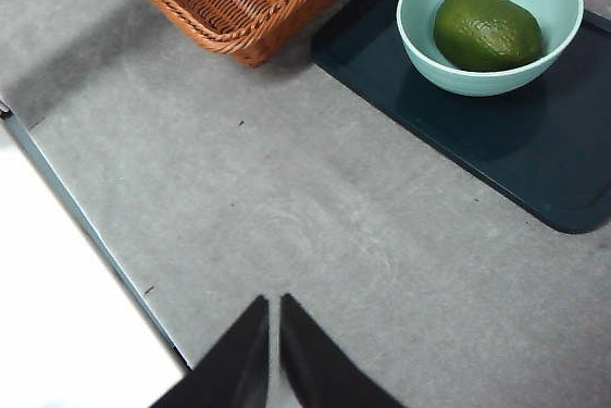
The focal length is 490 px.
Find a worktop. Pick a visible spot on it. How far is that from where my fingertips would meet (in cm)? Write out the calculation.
Where the fingertips would meet: pixel (275, 311), depth ≈ 12.3 cm
Worktop: pixel (274, 207), depth ≈ 38.0 cm
Ahead = object depth - fingertip depth = 38.0 - 12.3 = 25.7 cm
Right of the fingertips ≈ 0.1 cm
Down from the fingertips ≈ -1.9 cm
Total distance = √(ahead² + right² + down²) = √(25.7² + 0.1² + (-1.9)²) = 25.8 cm
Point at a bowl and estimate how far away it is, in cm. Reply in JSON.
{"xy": [426, 37], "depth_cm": 38.3}
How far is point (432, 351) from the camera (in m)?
0.310
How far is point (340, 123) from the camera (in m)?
0.400
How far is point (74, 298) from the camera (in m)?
0.388
